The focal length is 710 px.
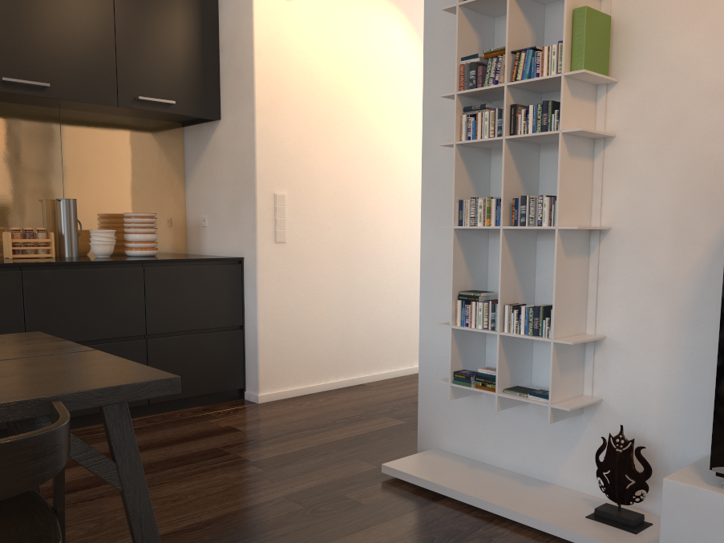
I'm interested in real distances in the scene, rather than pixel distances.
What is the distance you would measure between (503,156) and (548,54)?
378 mm

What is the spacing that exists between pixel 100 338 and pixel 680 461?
2.89 meters

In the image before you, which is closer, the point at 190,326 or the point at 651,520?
the point at 651,520

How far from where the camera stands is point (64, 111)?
4338 mm

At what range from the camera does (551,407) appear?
2506 mm

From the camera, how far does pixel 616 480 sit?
7.80 ft

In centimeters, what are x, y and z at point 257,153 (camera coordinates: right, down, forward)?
(-61, -69, 425)

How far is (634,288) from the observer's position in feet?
8.20

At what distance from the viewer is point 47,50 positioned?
12.5 ft

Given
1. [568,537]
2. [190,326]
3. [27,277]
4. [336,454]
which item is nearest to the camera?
[568,537]

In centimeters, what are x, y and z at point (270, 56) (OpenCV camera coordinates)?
(-53, -126, 428)

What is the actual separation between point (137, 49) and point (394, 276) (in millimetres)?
2177

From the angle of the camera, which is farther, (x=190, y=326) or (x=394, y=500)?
(x=190, y=326)

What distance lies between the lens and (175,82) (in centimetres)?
429

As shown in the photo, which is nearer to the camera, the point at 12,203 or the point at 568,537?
the point at 568,537

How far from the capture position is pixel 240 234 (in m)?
4.39

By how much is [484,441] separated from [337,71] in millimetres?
2657

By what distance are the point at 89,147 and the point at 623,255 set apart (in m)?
3.30

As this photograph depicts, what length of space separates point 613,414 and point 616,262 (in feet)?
1.83

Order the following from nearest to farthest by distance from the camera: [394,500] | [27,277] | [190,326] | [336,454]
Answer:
[394,500] → [336,454] → [27,277] → [190,326]

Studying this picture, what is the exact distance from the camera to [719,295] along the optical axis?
2.28 meters

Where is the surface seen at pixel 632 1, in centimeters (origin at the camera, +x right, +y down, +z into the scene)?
(93, -93, 249)

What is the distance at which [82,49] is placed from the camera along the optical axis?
3.93 meters
